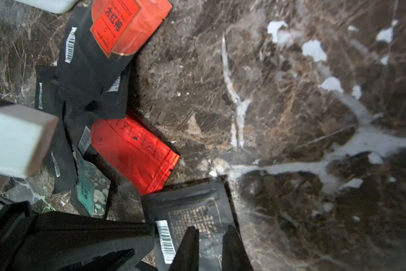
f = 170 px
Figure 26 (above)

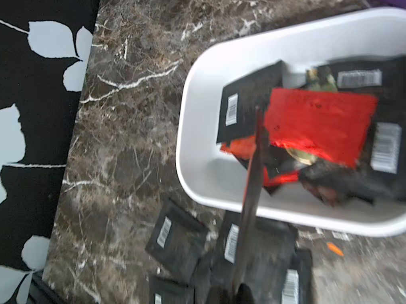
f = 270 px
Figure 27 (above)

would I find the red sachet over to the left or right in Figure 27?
right

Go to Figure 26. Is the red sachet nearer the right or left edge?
left

